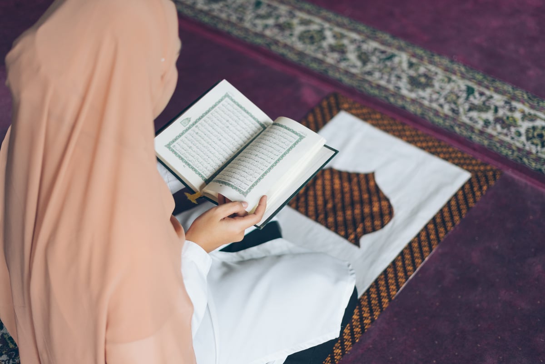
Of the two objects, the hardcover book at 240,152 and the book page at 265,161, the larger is the hardcover book.
